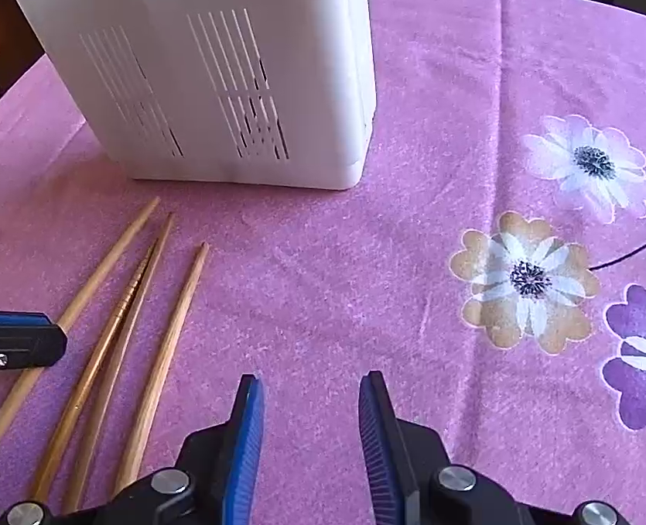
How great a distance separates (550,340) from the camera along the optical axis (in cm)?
16.1

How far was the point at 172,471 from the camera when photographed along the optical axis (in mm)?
78

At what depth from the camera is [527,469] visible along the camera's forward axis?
0.448 feet

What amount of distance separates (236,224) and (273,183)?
0.03 metres

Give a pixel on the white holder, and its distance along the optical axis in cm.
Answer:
(216,22), 14.7 cm

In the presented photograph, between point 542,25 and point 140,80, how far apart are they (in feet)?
0.90

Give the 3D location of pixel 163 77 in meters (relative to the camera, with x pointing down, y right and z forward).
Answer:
(-0.074, -0.063, 0.173)

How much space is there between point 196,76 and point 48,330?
0.12 m

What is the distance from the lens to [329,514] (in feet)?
0.45

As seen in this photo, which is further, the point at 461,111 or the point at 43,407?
the point at 461,111

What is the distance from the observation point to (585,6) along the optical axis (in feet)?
0.99

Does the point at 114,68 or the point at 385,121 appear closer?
the point at 114,68

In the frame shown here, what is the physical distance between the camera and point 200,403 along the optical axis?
167 mm

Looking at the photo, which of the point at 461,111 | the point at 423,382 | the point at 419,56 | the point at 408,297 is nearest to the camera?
the point at 423,382

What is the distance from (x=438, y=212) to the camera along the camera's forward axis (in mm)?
201

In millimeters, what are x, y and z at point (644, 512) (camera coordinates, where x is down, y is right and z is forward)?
(84, 111, 119)

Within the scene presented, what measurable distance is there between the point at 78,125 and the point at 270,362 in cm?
23.0

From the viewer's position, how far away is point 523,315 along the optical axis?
0.553 ft
